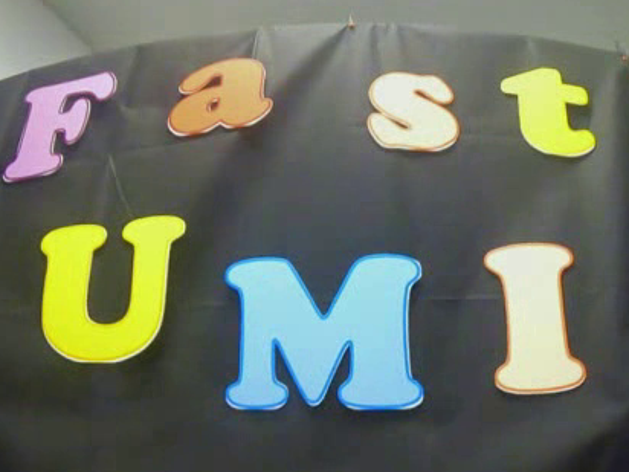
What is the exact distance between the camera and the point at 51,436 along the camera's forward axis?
84.4 cm

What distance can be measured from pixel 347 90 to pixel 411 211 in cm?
37.2

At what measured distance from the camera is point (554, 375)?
75.2cm

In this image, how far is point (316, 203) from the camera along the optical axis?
960mm

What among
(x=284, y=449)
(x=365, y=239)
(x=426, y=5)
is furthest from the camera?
(x=426, y=5)

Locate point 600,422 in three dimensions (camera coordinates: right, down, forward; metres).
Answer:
(0.512, 0.340, 0.700)

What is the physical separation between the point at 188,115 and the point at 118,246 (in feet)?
1.25

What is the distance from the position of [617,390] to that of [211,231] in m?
0.85

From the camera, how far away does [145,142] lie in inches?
42.84

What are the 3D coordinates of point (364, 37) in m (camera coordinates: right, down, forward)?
(0.112, -0.582, 1.149)

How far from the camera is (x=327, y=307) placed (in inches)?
34.41

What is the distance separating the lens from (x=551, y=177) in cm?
90.8

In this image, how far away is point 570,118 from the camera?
962 mm

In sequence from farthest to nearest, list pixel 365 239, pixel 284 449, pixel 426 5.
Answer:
pixel 426 5
pixel 365 239
pixel 284 449

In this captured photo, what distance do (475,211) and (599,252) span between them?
0.840ft

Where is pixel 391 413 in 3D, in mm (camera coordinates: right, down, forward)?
(134, 342, 783)

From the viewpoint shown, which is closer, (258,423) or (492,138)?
(258,423)

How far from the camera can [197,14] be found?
2.35 meters

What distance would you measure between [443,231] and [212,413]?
57.5cm

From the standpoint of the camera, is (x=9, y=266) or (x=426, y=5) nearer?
(x=9, y=266)

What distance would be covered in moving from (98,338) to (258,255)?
37.7 centimetres

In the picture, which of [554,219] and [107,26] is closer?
[554,219]

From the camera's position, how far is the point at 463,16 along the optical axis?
223.0cm
